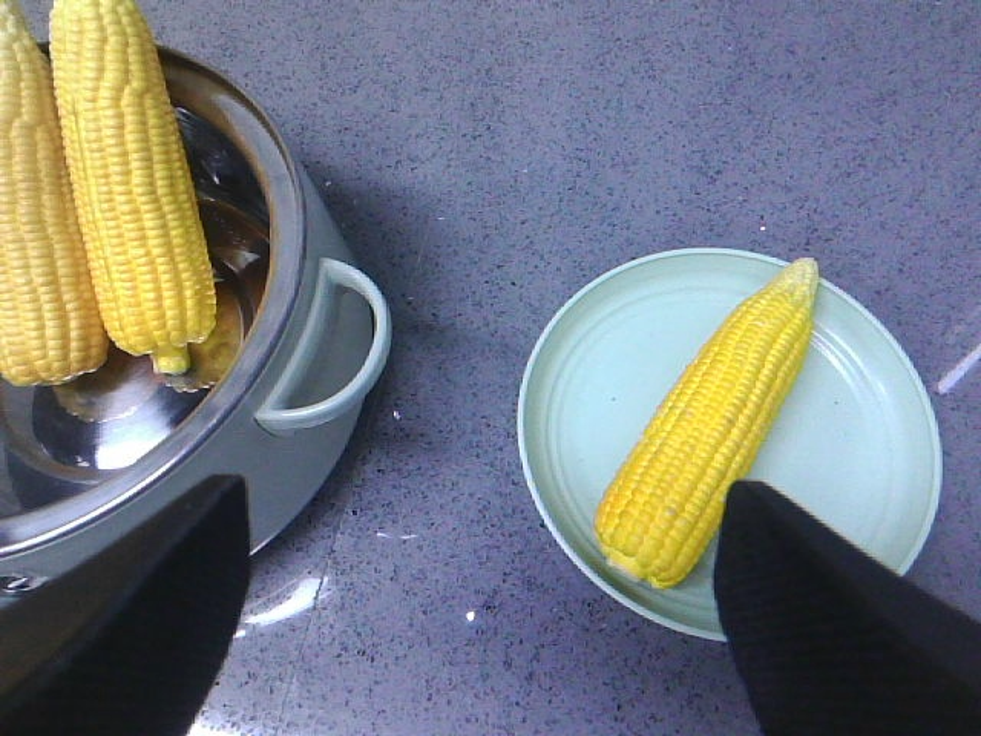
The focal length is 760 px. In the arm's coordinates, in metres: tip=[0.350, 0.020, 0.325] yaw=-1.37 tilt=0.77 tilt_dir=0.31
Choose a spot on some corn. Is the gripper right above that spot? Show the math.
Corn: at (659, 514)
Where the gripper would land: (539, 623)
Offset right in the picture ≈ 0.053 m
Offset up in the picture ≈ 0.042 m
Picture right, in the arm's axes = (cos(yaw), sin(yaw)) = (cos(-1.37), sin(-1.37)) = (0.199, -0.980)
Picture up, in the arm's axes = (-sin(yaw), cos(yaw)) = (0.980, 0.199)
Move = offset right × picture right + offset up × picture up = 0.053 × (0.199, -0.980) + 0.042 × (0.980, 0.199) = (0.052, -0.044) m
Goal = tip + move = (0.350, 0.020) + (0.052, -0.044) = (0.402, -0.024) m
Length of the move = √(0.052² + (-0.044)²) = 0.068 m
Lined up (within 0.02 m)? 0.068 ≥ 0.02, so no
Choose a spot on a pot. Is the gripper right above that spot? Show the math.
Pot: at (103, 448)
Where the gripper would land: (539, 623)
Offset right in the picture ≈ -0.215 m
Offset up in the picture ≈ 0.080 m
Picture right, in the arm's axes = (cos(yaw), sin(yaw)) = (cos(-1.37), sin(-1.37)) = (0.199, -0.980)
Picture up, in the arm's axes = (-sin(yaw), cos(yaw)) = (0.980, 0.199)
Move = offset right × picture right + offset up × picture up = -0.215 × (0.199, -0.980) + 0.080 × (0.980, 0.199) = (0.036, 0.227) m
Goal = tip + move = (0.350, 0.020) + (0.036, 0.227) = (0.386, 0.247) m
Length of the move = √(0.036² + 0.227²) = 0.230 m
Lined up (within 0.02 m)? 0.230 ≥ 0.02, so no
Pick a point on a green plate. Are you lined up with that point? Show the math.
Green plate: at (853, 445)
Where the gripper would land: (539, 623)
Offset right in the picture ≈ 0.157 m
Offset up in the picture ≈ 0.084 m
Picture right, in the arm's axes = (cos(yaw), sin(yaw)) = (cos(-1.37), sin(-1.37)) = (0.199, -0.980)
Picture up, in the arm's axes = (-sin(yaw), cos(yaw)) = (0.980, 0.199)
Move = offset right × picture right + offset up × picture up = 0.157 × (0.199, -0.980) + 0.084 × (0.980, 0.199) = (0.114, -0.137) m
Goal = tip + move = (0.350, 0.020) + (0.114, -0.137) = (0.464, -0.117) m
Length of the move = √(0.114² + (-0.137)²) = 0.178 m
Lined up (within 0.02 m)? 0.178 ≥ 0.02, so no
